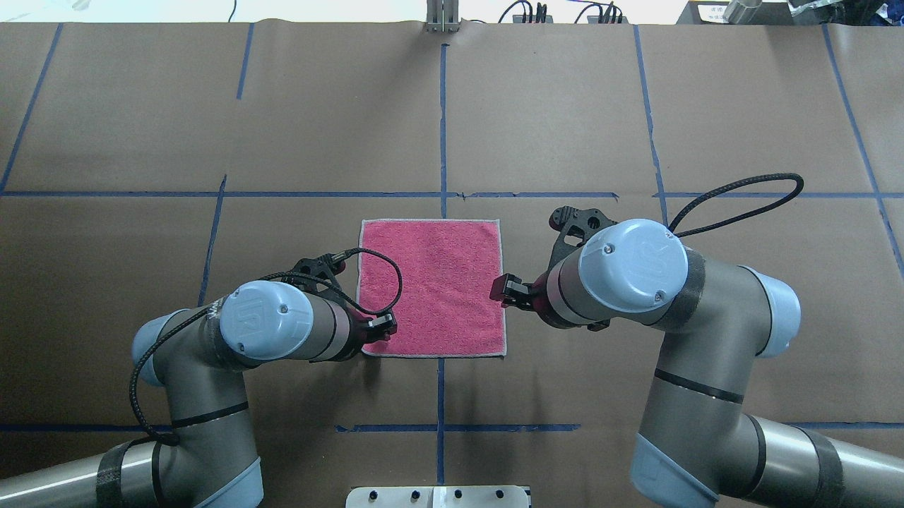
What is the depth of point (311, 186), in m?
0.901
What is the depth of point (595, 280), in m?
0.414
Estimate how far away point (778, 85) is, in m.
0.987
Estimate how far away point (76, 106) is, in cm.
95.6
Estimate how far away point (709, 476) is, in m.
0.411
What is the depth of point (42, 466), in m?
0.730
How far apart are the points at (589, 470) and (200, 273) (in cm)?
70.3
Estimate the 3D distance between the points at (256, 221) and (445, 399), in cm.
45.5
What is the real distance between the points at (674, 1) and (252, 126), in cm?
103.0
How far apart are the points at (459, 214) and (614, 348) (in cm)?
34.7
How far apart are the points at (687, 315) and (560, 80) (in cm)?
69.4
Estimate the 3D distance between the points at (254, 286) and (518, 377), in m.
0.457
